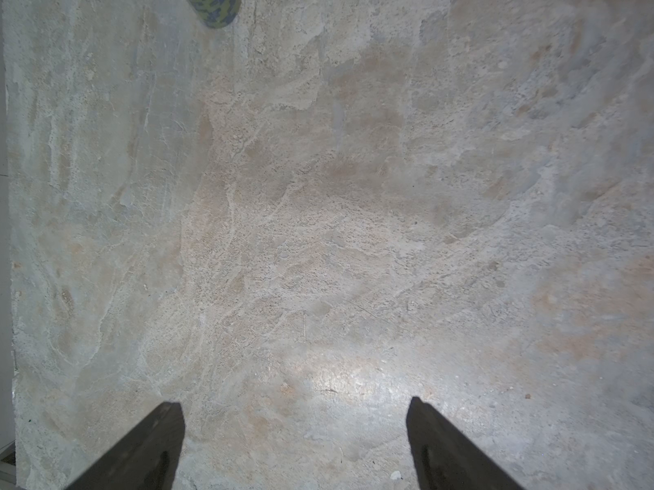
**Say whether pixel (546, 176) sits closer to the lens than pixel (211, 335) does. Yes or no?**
yes

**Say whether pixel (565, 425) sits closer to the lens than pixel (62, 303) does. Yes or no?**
yes

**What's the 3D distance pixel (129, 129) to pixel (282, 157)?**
about 143 millimetres

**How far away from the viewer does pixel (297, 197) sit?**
about 219 millimetres

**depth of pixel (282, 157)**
about 218 millimetres

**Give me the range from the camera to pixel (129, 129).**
about 229 millimetres

